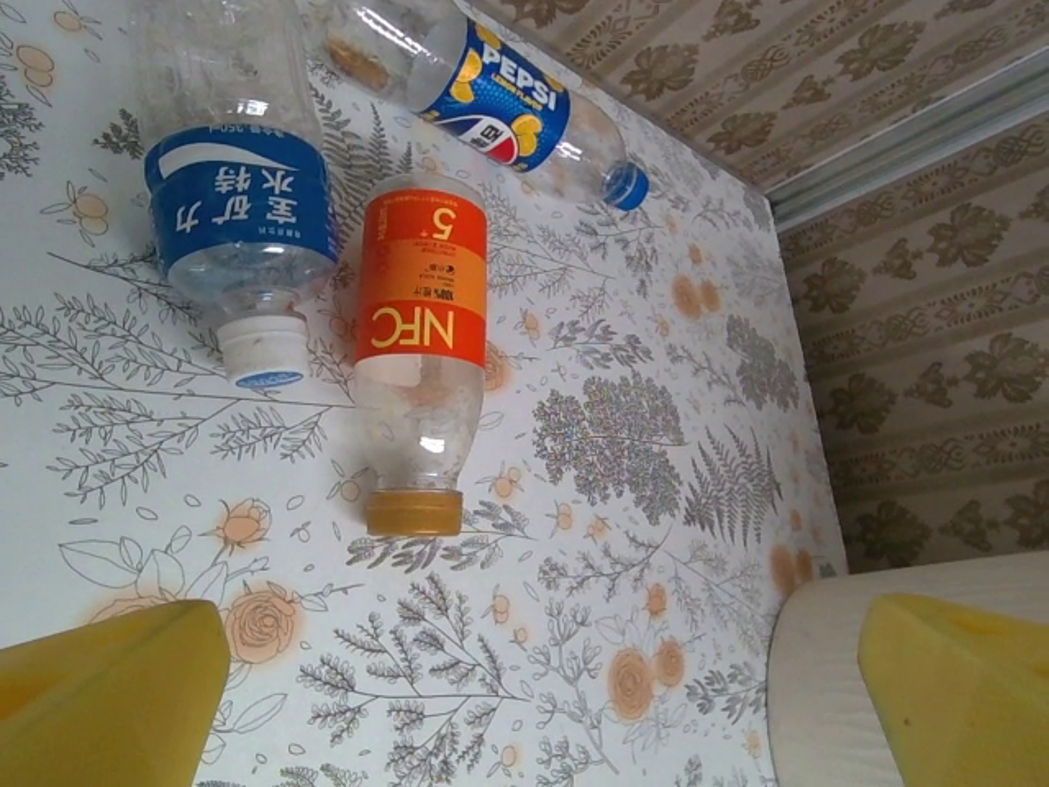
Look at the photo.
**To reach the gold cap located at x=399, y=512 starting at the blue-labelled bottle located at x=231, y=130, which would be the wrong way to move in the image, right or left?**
Left

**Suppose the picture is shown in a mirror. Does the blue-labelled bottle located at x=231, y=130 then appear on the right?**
Yes

